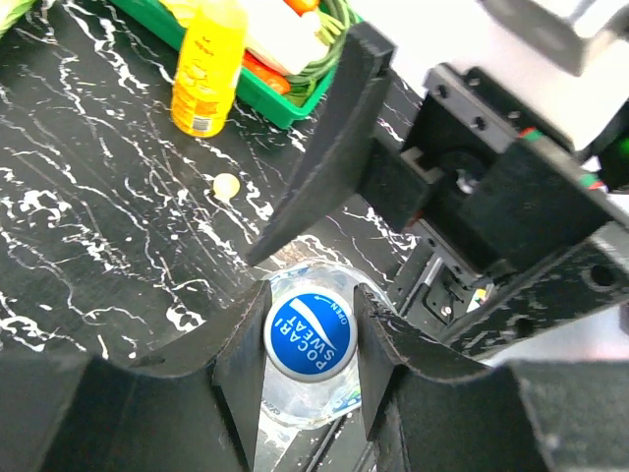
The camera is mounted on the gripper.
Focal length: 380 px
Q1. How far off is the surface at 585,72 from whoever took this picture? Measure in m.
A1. It's roughly 0.120 metres from the lens.

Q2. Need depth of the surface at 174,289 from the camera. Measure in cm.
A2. The surface at 174,289 sits about 43.1 centimetres away.

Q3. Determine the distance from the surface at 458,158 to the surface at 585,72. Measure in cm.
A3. Around 5.7 centimetres, point to point.

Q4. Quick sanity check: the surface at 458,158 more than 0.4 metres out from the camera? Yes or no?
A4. No.

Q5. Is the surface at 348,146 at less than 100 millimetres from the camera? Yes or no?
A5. No.

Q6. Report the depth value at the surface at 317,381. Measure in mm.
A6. About 115 millimetres.

